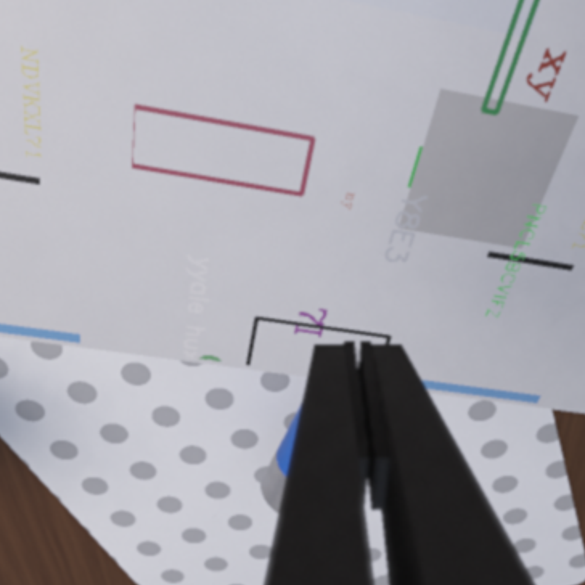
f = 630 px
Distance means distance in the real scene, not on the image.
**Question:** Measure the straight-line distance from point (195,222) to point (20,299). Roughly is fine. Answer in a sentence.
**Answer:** Point (20,299) lies at a distance from point (195,222) of about 6 cm.

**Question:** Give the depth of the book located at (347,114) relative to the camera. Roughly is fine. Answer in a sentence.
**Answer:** The distance between the camera and the book located at (347,114) comes out to 17 cm.

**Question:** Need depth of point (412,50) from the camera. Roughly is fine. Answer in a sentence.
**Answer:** The distance from the camera to point (412,50) is 16 cm.

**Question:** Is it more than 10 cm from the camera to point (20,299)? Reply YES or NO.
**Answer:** YES

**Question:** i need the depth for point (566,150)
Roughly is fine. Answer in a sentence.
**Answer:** Point (566,150) is at a depth of 17 cm.

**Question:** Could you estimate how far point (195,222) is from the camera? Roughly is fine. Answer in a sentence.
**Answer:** The distance from the camera to point (195,222) is 18 cm.

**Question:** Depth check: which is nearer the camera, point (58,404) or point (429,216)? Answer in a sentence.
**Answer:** Out of point (58,404) and point (429,216), closest to the camera is point (429,216).

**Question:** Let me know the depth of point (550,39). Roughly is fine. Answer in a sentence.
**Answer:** In camera coordinates, point (550,39) has a depth of 16 cm.

